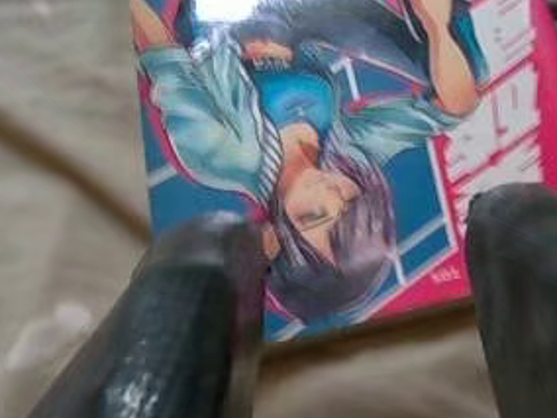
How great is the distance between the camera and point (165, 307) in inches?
2.77

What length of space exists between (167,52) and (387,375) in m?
0.153

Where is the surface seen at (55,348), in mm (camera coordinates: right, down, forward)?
(-80, 50, 285)

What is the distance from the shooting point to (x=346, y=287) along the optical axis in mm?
252

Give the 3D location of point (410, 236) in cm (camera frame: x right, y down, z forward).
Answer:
(4.2, 0.9, 25.1)

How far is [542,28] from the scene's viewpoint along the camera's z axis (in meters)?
0.265

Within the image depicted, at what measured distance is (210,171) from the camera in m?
0.282

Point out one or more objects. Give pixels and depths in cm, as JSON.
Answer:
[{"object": "book", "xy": [350, 130], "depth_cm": 27.3}]

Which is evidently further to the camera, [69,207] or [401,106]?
[69,207]

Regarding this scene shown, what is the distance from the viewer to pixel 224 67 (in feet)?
0.987

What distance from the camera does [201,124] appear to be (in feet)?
0.959

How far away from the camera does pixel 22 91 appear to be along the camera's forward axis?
0.334 metres

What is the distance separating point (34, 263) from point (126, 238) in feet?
0.127

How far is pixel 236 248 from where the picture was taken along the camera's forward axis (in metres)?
0.085

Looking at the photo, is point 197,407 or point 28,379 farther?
point 28,379

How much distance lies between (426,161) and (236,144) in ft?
0.230

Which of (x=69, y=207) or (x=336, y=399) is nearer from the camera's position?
(x=336, y=399)

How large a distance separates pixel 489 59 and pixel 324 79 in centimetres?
5.9
